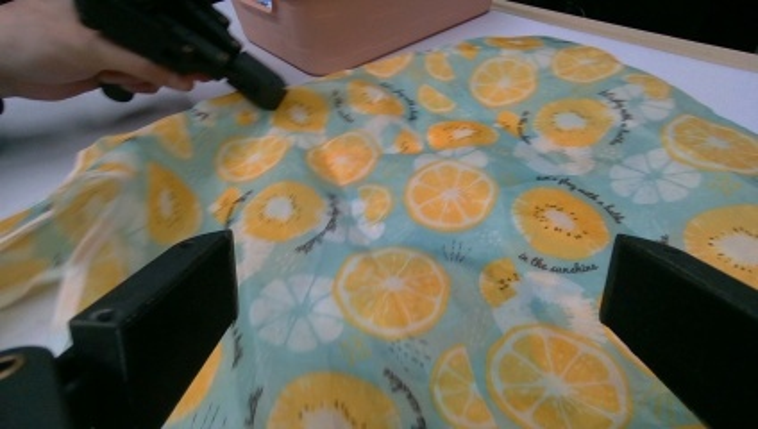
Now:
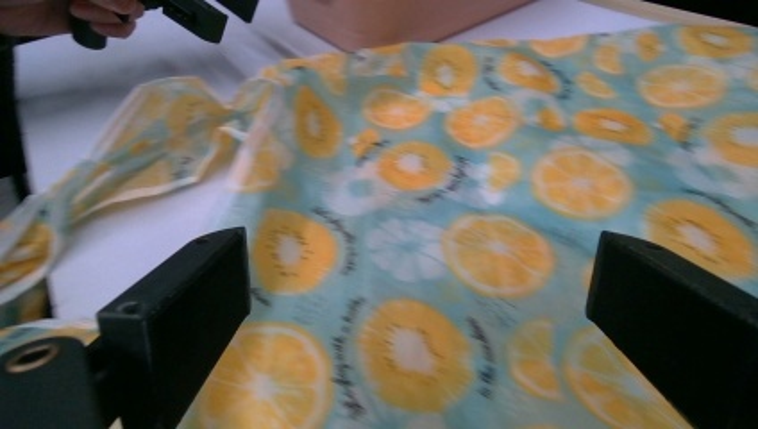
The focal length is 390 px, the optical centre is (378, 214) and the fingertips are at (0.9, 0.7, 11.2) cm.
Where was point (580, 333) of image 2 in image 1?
[494, 347]
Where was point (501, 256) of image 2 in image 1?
[397, 291]
